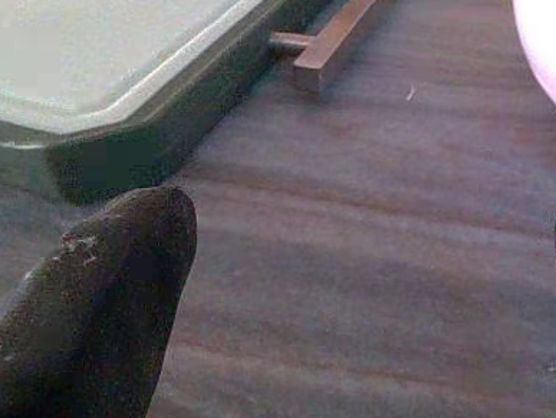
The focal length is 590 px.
**the depth at the point at (290, 407) (mm)? Digits only.**
129

**how far away is the point at (91, 377) from the camera in this shot
Use mm. Digits only.**
67

**Roughly how far is the point at (487, 276) from the point at (91, 377) in the actual scene (mm)? Digits only.**
112

**I want to know how far the point at (335, 358) is from the camera. Use mm. Digits only.**
136

